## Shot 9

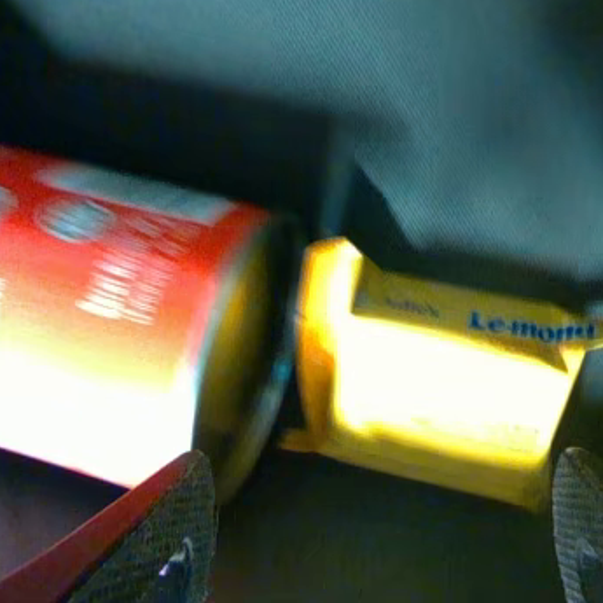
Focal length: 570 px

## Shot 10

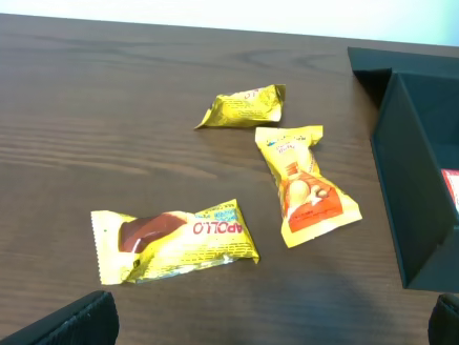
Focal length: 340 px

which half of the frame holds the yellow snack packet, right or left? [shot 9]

right

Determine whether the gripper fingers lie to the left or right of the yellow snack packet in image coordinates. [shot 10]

left

